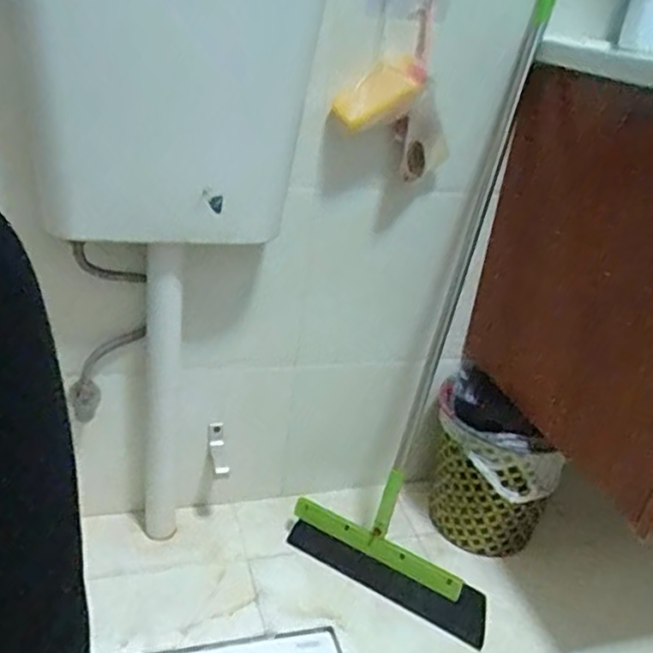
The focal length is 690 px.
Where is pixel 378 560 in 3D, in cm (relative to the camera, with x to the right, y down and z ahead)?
(8.1, 36.9, 108.3)

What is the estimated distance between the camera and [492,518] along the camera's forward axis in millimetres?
1122

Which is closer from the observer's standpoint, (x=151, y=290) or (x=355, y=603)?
(x=151, y=290)

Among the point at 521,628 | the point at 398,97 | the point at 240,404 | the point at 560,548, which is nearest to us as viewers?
the point at 398,97

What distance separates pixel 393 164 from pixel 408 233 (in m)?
0.149

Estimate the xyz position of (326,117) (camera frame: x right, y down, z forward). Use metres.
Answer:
(0.000, -0.269, 0.886)

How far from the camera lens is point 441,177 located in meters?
1.045

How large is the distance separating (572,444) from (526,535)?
16.9 centimetres

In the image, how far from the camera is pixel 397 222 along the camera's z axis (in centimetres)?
104.6

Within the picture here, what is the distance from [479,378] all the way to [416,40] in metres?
0.564

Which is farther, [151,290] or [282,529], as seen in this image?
[282,529]

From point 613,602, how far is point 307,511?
63.1cm

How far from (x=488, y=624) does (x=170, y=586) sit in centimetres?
47.6

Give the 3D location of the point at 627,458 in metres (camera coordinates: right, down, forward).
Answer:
(0.478, 0.210, 1.100)

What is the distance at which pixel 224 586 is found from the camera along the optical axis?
1.043m

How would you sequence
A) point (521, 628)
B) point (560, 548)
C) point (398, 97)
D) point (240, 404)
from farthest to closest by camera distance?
point (560, 548)
point (240, 404)
point (521, 628)
point (398, 97)

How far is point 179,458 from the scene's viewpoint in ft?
3.628

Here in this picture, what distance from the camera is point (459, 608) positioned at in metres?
1.039

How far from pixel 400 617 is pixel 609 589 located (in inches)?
19.67

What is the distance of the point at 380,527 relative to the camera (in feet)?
3.639

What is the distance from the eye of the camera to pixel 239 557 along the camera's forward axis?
3.621ft

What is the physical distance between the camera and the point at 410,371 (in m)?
1.186

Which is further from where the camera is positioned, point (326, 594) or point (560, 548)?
point (560, 548)
